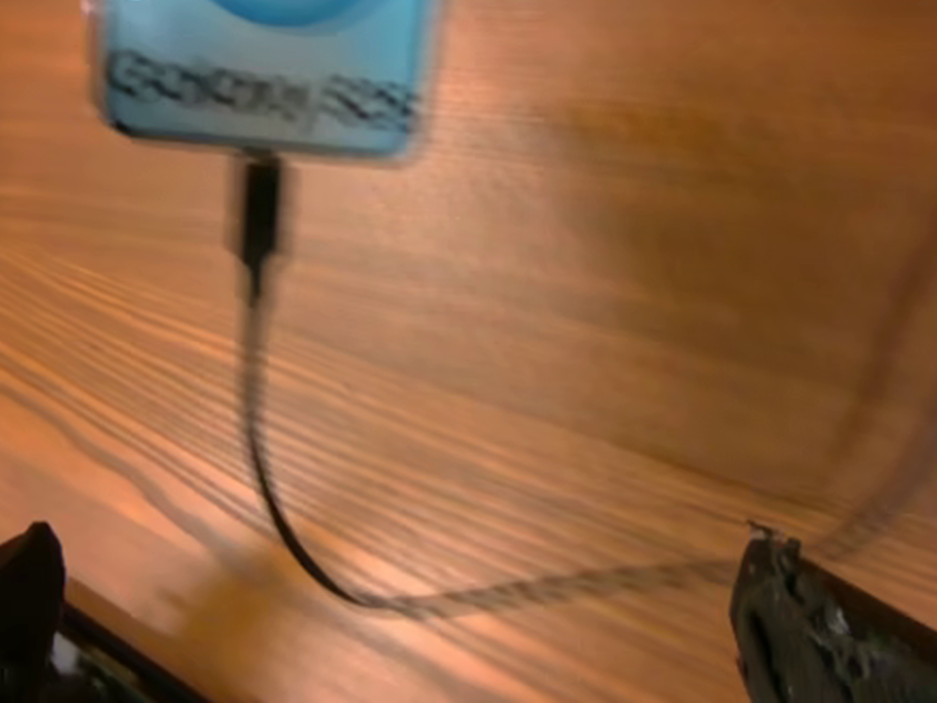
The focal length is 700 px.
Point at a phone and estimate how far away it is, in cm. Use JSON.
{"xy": [265, 24], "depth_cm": 14.3}
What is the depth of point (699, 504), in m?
0.27
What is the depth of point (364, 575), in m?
0.35
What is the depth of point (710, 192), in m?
0.27
